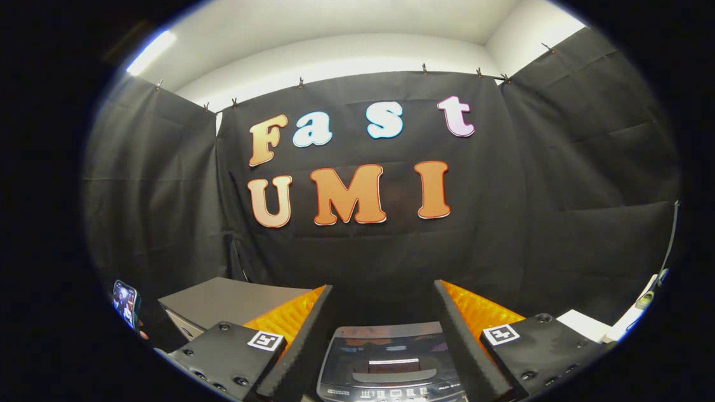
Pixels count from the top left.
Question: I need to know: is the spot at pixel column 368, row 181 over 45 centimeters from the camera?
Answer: yes

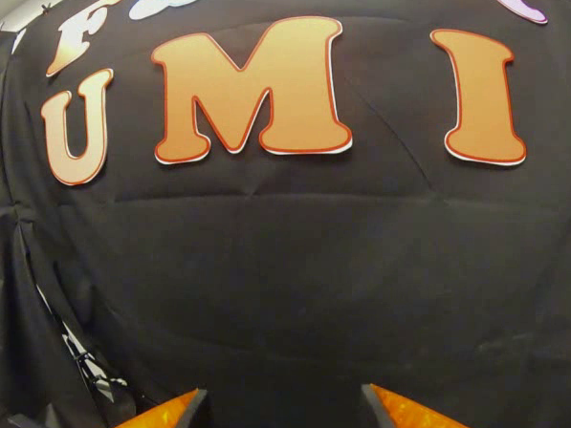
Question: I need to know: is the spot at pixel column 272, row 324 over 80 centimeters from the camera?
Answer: no

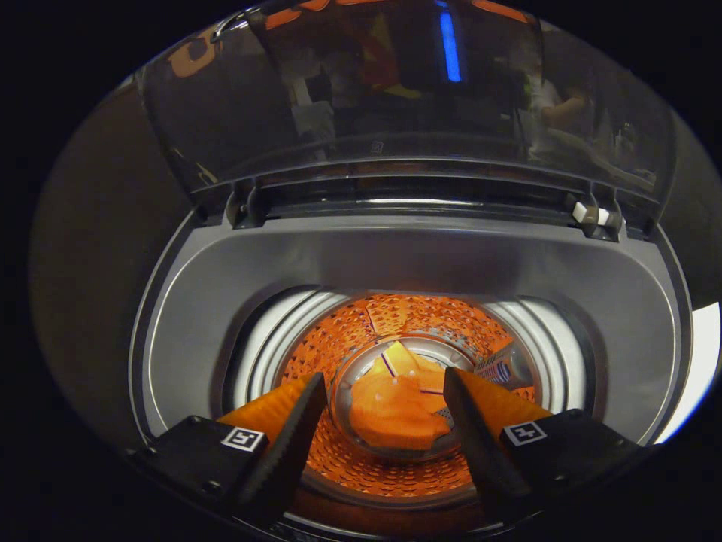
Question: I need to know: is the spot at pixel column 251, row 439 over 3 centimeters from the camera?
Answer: yes

